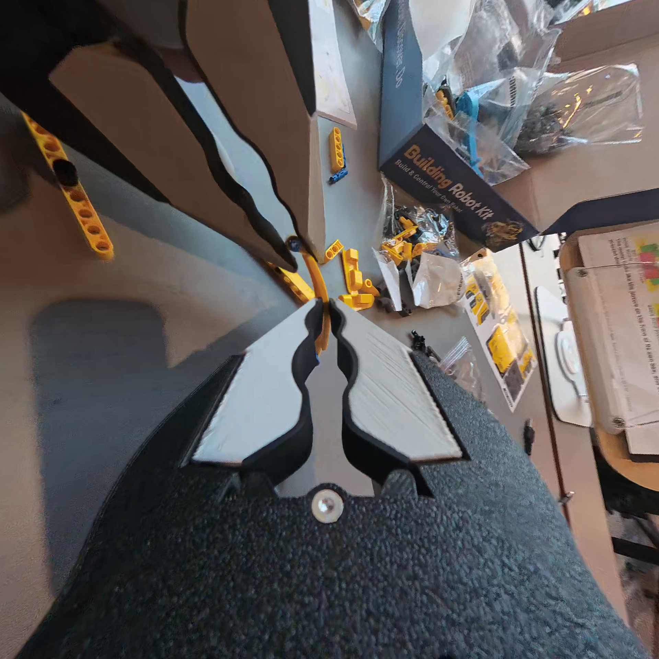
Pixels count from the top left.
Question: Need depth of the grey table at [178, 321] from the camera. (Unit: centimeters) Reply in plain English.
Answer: It's about 14.6 cm away.

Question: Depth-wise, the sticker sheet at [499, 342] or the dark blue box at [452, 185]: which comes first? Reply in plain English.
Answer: The dark blue box is closest.

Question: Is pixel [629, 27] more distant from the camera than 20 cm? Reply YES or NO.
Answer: YES

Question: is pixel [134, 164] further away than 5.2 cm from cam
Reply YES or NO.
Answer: YES

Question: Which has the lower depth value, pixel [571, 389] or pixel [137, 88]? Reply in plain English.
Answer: Pixel [137, 88], it seems.

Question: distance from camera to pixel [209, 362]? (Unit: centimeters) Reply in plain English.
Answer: That's 15.1 cm.

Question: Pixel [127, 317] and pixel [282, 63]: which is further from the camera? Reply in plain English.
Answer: Pixel [127, 317] is the farther one.

